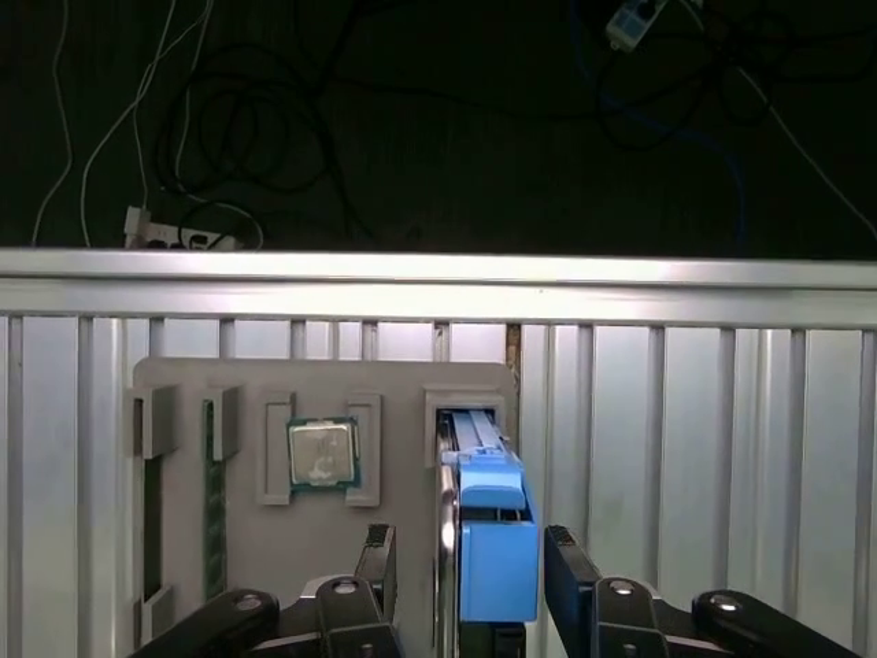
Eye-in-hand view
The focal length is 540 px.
Input: if the fingers only open to 9 cm, is the processor chip narrow enough for them?
[a] Yes
[b] No
Output: a
Input: what move in the camera's directions, left/right, up/down and forward/back, gets the grey plastic holder block at (363, 405) to where the processor chip at (324, 451) is?
[a] right: 2.0 cm, up: 2.4 cm, back: 0.3 cm
[b] left: 2.0 cm, up: 2.4 cm, back: 0.3 cm
[c] left: 2.0 cm, down: 2.4 cm, back: 0.3 cm
[d] right: 2.0 cm, down: 2.4 cm, back: 0.3 cm
Output: c
